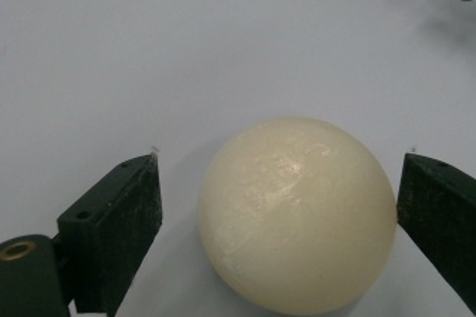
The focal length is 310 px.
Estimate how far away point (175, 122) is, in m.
0.15
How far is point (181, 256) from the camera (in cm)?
12.2
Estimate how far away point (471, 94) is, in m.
0.16
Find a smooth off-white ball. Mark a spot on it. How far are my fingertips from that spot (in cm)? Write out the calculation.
Where the fingertips would meet: pixel (273, 174), depth: about 11.4 cm
Smooth off-white ball: pixel (299, 202), depth: about 9.4 cm
Ahead = object depth - fingertip depth = 9.4 - 11.4 = -2.0 cm
Right of the fingertips: about 0.6 cm
Down from the fingertips: about 0.7 cm
Straight-line distance = sqrt(ahead^2 + right^2 + down^2) = sqrt((-2.0)^2 + 0.6^2 + 0.7^2) = 2.2 cm
